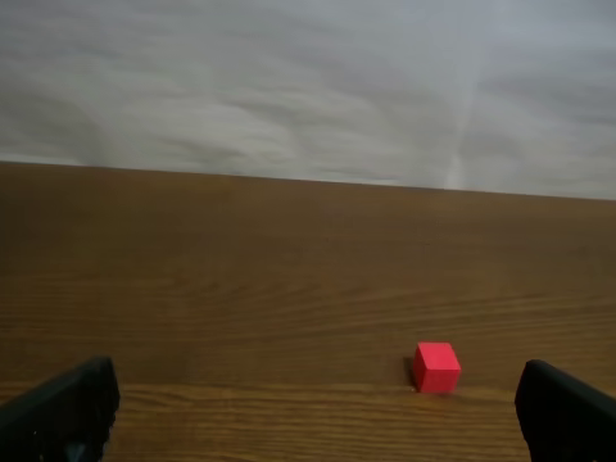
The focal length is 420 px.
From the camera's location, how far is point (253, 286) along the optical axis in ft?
1.33

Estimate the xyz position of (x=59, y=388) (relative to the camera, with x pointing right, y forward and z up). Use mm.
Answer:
(-49, 81, -31)

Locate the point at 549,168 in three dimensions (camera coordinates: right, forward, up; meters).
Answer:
(0.384, 0.652, 0.099)

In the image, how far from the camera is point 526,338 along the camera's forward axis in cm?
37.6

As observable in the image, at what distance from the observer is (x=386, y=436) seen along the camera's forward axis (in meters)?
0.28

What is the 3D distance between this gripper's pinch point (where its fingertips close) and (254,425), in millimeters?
208

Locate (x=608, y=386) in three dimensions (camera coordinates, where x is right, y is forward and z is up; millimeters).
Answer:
(246, 333, -127)

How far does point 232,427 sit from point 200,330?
97mm

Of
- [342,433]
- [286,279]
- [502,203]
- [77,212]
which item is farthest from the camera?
[502,203]

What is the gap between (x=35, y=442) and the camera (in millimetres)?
75

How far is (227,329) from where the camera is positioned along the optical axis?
35.4 centimetres

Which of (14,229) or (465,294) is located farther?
(14,229)

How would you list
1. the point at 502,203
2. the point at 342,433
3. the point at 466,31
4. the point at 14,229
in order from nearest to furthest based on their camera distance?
1. the point at 342,433
2. the point at 14,229
3. the point at 466,31
4. the point at 502,203

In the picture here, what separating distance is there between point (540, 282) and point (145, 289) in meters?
0.42

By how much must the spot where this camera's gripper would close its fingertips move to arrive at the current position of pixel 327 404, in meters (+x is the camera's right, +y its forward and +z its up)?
(0.013, 0.200, -0.089)

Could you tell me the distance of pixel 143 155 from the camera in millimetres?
615

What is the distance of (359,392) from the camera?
12.16 inches

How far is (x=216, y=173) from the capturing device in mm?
636

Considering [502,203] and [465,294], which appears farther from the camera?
[502,203]

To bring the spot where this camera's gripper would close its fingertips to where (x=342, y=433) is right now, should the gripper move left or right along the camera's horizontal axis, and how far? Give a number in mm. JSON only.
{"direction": "right", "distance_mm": 22}

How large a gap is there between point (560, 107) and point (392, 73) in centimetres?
25.8

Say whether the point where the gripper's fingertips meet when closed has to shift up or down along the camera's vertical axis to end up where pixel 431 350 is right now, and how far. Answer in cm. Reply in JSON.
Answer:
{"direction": "down", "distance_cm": 5.6}

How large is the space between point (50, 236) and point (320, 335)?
0.32 m

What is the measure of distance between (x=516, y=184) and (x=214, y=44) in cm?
50.2

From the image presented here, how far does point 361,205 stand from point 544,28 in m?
0.34

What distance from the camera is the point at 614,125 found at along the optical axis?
24.32 inches

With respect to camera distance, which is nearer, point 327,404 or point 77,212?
point 327,404
